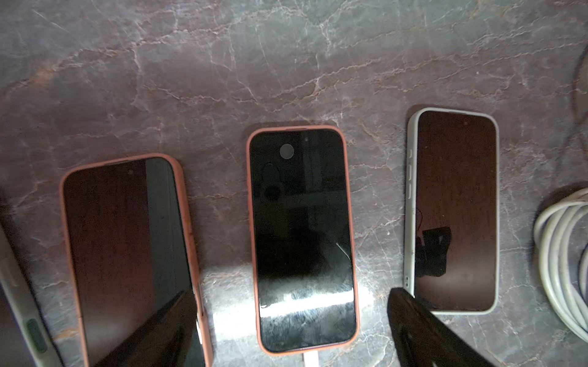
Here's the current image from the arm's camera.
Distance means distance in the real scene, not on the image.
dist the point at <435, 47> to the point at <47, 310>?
13.8 in.

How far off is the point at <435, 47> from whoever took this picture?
7.2 in.

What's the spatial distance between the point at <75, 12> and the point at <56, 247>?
6.2 in.

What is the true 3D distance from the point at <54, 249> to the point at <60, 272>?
0.6 in.

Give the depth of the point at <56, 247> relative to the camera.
5.5 in.

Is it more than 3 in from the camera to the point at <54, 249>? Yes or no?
Yes.

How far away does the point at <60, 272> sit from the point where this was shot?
5.5 in.

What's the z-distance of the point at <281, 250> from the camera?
5.9 in.

